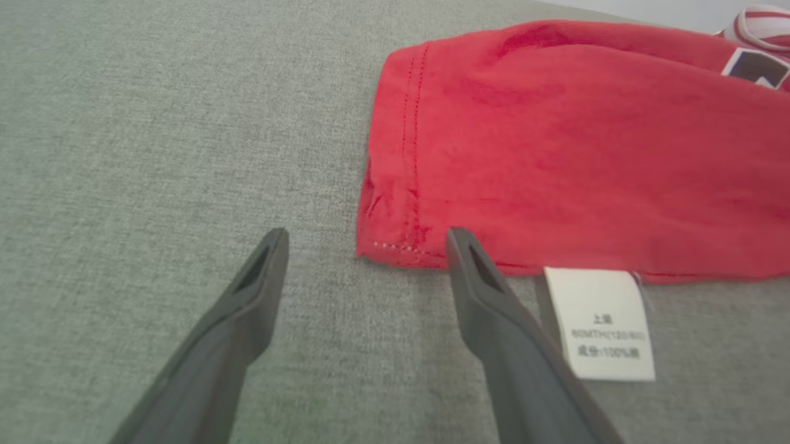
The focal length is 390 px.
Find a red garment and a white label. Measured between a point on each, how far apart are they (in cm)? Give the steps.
Red garment: at (571, 138), depth ≈ 14.6 cm
White label: at (596, 295), depth ≈ 11.2 cm
Offset across the image ≈ 5.5 cm
Depth offset = 14.6 - 11.2 = 3.4 cm
Straight-line distance = sqrt(offset across the image^2 + depth offset^2) = sqrt(5.5^2 + 3.4^2) = 6.5 cm
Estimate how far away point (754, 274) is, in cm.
13.1
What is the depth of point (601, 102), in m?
0.15
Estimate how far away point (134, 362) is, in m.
0.10
